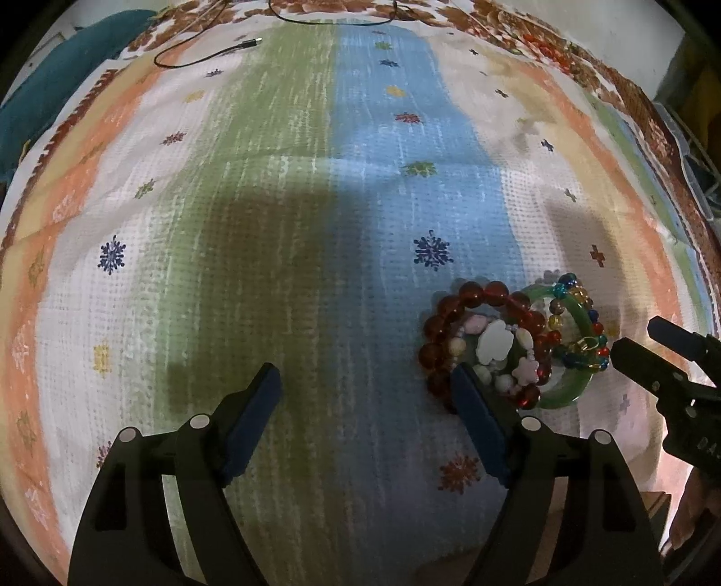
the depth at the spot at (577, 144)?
Approximately 212 mm.
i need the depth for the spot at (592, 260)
Approximately 156 mm.
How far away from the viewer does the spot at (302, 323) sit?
Approximately 122 mm.
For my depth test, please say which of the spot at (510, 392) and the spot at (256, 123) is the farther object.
The spot at (256, 123).
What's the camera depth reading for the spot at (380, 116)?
Approximately 177 mm.
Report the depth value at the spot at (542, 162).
Approximately 182 mm.
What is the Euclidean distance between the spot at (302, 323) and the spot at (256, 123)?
Approximately 154 mm.
